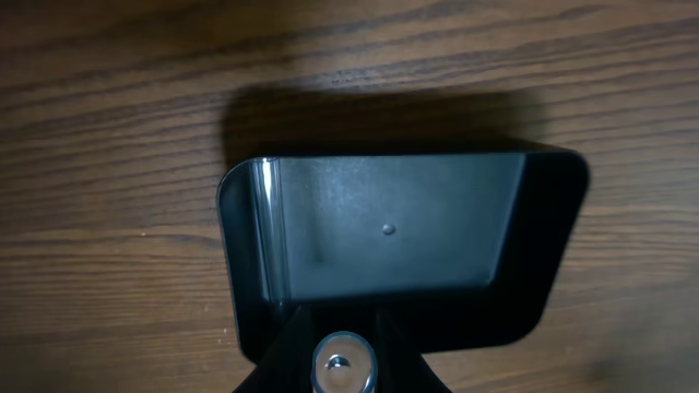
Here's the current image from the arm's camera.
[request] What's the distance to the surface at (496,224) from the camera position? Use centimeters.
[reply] 23.2
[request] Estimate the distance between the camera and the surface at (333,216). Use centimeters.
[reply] 21.2
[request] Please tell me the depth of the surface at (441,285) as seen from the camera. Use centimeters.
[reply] 24.7
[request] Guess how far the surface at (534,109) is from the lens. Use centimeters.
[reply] 20.5
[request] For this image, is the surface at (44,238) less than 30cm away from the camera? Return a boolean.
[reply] True
